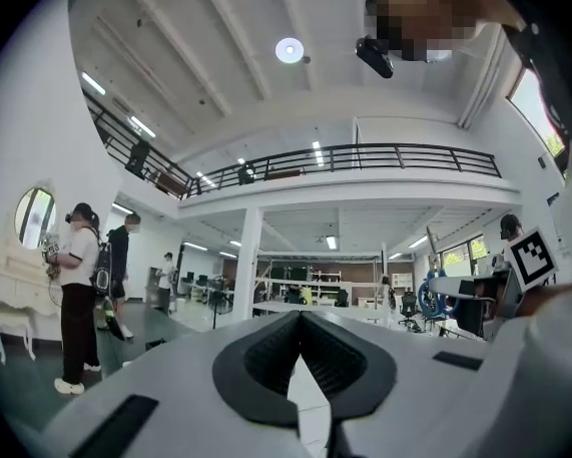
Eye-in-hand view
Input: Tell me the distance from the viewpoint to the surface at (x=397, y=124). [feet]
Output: 8.9 feet
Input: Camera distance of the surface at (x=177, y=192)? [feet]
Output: 12.2 feet
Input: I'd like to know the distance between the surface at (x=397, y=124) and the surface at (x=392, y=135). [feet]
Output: 1.6 feet
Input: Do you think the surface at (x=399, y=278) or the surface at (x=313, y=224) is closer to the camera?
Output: the surface at (x=313, y=224)
